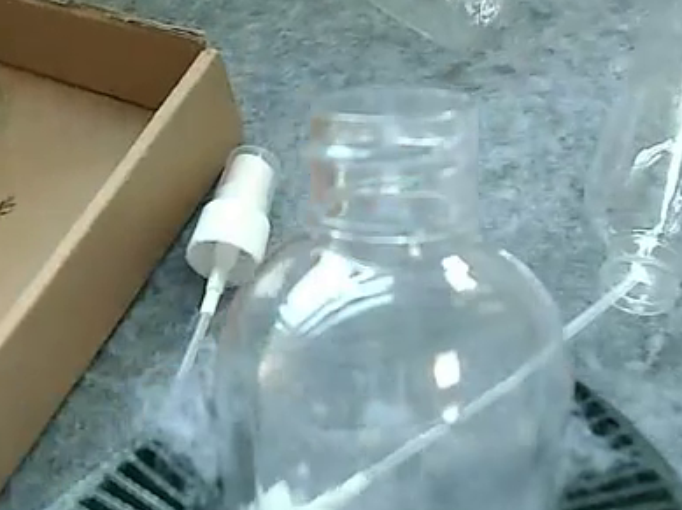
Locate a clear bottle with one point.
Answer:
[390, 370]

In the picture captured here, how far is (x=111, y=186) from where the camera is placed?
21.4 cm

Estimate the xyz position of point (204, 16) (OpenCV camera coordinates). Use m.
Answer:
(-0.054, -0.094, 0.311)

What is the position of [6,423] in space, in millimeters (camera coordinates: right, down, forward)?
(-90, 45, 206)

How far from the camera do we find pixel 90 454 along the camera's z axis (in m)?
0.22

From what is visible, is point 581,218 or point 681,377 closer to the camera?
point 681,377

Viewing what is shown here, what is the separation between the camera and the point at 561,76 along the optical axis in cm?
26.7

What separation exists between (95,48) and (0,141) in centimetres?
5.4

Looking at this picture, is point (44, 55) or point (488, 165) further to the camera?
point (44, 55)

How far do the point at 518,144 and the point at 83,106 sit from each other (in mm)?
157

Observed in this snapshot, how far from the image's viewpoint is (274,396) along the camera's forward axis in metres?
0.10

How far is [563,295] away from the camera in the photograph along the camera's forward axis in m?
0.23

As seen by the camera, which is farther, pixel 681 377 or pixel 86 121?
pixel 86 121

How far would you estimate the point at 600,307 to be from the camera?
21.8 cm

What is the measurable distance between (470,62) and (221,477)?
20.3cm

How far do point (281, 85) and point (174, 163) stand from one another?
6.7 centimetres

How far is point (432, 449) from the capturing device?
0.322ft

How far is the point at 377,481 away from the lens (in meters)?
0.10
